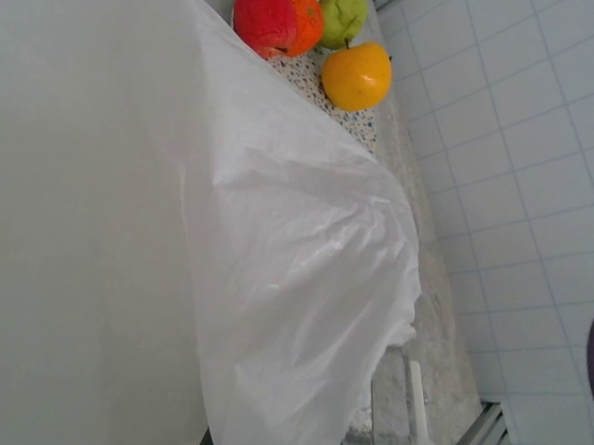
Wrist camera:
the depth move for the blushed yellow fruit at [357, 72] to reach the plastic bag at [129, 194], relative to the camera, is closer
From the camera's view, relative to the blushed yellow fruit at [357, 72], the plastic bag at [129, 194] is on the left.
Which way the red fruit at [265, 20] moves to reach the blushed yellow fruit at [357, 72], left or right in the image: right.
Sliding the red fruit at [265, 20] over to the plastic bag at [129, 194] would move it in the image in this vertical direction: down.
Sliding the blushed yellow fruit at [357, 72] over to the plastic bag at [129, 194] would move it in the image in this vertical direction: down.
